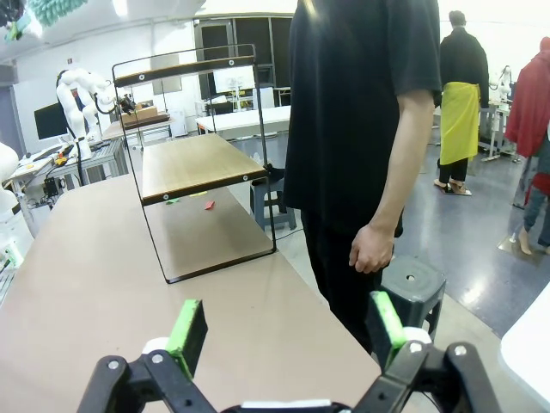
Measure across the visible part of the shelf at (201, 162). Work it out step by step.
Physical size ≈ 20.4 cm
Edge pixels: (141, 176), (243, 153)
Size in the image = √((243 − 141)² + (176 − 153)²) = 105 px
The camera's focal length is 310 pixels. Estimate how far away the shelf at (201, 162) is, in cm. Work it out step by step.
Depth = focal length × physical size ÷ size in the image = 310 × 20.4 ÷ 105 = 60.2 cm
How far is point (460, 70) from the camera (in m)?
2.180
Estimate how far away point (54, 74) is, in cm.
484.6
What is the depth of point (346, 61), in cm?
49.6
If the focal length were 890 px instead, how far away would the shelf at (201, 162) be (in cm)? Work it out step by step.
Depth = focal length × physical size ÷ size in the image = 890 × 20.4 ÷ 105 = 172.9 cm
